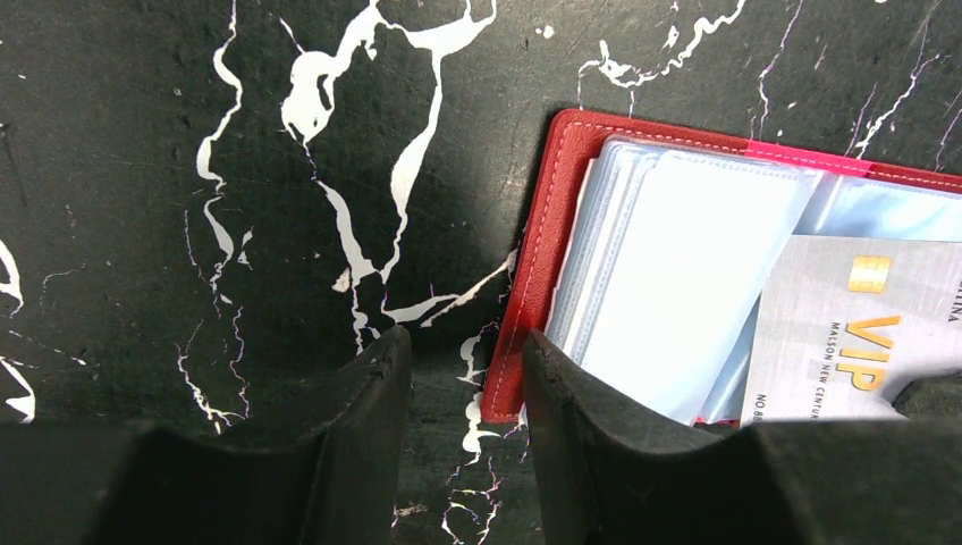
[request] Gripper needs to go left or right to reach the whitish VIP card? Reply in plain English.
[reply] For the whitish VIP card, it's right.
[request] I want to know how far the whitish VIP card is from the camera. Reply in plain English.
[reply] Somewhere near 0.143 m.
